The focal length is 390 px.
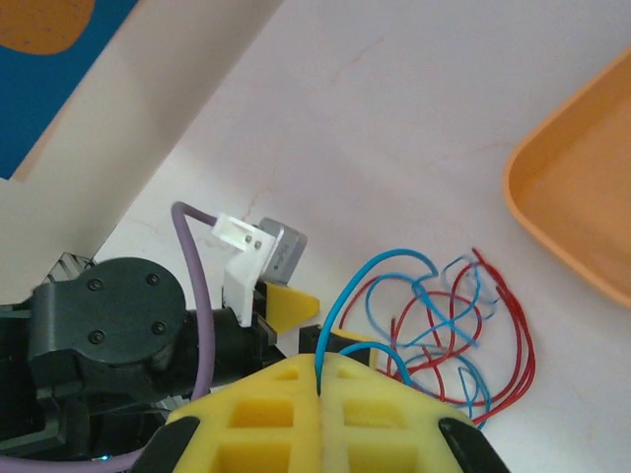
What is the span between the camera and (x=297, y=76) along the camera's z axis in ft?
1.708

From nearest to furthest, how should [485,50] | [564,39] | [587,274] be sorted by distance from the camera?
[587,274] → [564,39] → [485,50]

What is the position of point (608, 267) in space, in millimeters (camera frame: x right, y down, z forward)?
(231, 24, 300)

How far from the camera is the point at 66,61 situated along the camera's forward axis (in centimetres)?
49.1

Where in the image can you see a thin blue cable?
(347, 288)

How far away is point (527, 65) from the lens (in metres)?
0.384

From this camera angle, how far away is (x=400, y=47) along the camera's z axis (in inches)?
18.13

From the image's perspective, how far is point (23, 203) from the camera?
1.769ft

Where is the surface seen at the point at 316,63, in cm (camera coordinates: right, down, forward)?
(0.4, -23.0, 51.2)

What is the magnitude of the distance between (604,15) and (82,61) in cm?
59.6

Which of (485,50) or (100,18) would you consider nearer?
(485,50)

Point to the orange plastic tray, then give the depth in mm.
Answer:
(582,197), 323 mm

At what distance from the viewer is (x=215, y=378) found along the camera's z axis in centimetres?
25.1

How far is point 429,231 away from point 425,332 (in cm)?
9.7

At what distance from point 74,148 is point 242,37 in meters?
0.315

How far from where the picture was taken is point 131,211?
581 mm

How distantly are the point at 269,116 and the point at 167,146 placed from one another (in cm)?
22.9

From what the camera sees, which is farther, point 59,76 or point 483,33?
point 59,76

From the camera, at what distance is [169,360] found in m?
0.206
